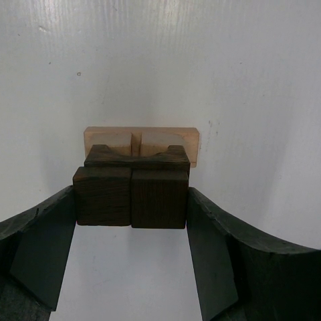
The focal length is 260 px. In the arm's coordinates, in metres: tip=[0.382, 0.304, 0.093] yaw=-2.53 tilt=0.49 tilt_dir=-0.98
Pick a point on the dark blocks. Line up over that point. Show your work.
Dark blocks: at (134, 194)
Going straight down, the gripper lands at: (131, 191)
Offset right in the picture ≈ 0.003 m
Offset up in the picture ≈ 0.004 m
Picture right, in the arm's axes = (cos(yaw), sin(yaw)) = (cos(-2.53), sin(-2.53)) = (-0.819, -0.574)
Picture up, in the arm's axes = (-sin(yaw), cos(yaw)) = (0.574, -0.819)
Move = offset right × picture right + offset up × picture up = 0.003 × (-0.819, -0.574) + 0.004 × (0.574, -0.819) = (0.000, -0.005) m
Goal = tip + move = (0.382, 0.304) + (0.000, -0.005) = (0.382, 0.299) m
Distance to move = √(0.000² + (-0.005)²) = 0.005 m
Lined up already (within 0.02 m)? 0.005 < 0.02, so yes
